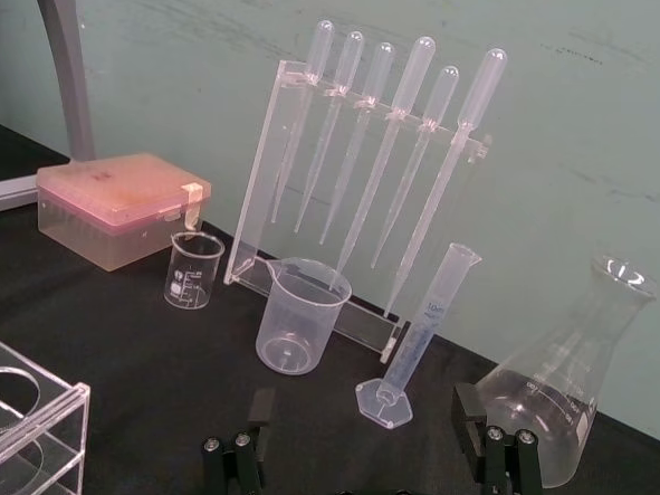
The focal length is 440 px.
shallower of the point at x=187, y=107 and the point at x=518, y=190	the point at x=518, y=190
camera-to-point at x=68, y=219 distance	14 in
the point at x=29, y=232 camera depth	14 in
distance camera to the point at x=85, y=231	14 in
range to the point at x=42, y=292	12 in
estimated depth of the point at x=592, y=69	20 in
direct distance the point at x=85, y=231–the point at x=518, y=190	20 in
